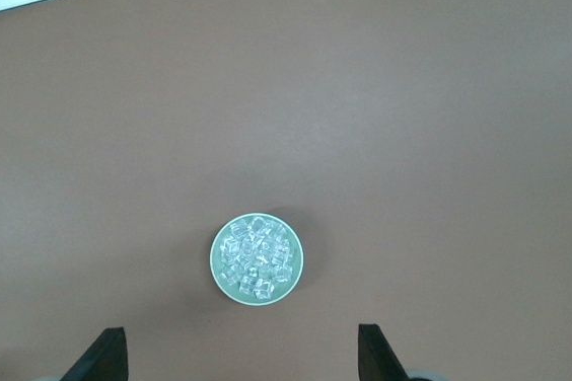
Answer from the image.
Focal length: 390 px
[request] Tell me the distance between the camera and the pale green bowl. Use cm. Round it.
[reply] From where the picture was taken, the pale green bowl is about 58 centimetres away.
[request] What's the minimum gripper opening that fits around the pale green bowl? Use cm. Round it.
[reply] Side to side, the width of the pale green bowl is about 14 centimetres.
